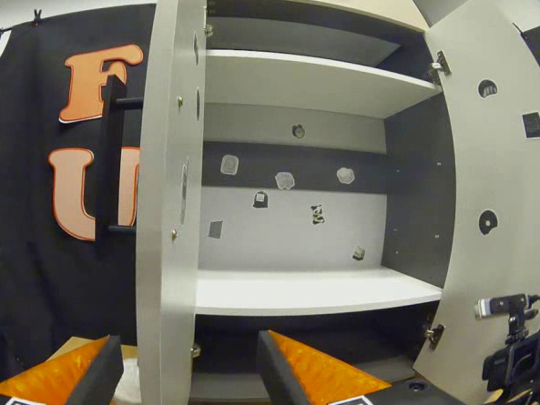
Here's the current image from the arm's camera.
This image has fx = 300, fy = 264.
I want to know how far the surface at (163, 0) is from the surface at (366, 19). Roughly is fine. ~0.58 m.
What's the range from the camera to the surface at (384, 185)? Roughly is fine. ~0.85 m.
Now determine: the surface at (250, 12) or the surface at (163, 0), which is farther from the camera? The surface at (250, 12).
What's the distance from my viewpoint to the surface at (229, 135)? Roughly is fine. ~0.75 m.
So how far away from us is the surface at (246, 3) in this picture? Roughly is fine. ~0.48 m.
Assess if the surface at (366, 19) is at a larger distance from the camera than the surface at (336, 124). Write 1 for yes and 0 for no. 0
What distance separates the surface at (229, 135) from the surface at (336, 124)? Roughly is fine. ~0.32 m.
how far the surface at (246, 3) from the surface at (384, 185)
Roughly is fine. ~0.67 m.
